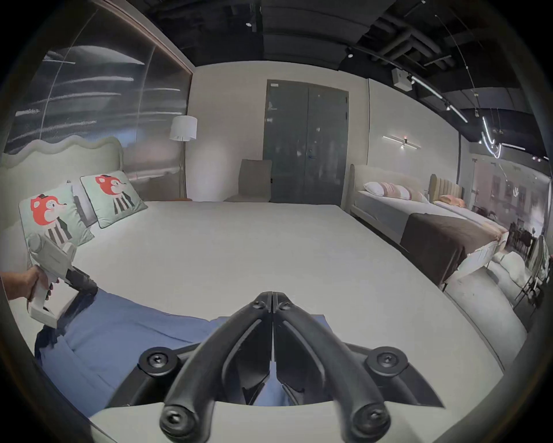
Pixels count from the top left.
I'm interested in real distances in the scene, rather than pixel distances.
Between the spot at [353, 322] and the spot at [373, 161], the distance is 3.13 metres.
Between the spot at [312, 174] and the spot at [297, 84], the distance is 1.63 metres.
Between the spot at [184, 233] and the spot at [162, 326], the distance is 0.46 metres.
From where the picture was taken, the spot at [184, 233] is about 0.62 metres away.
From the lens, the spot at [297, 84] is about 2.12 metres away.
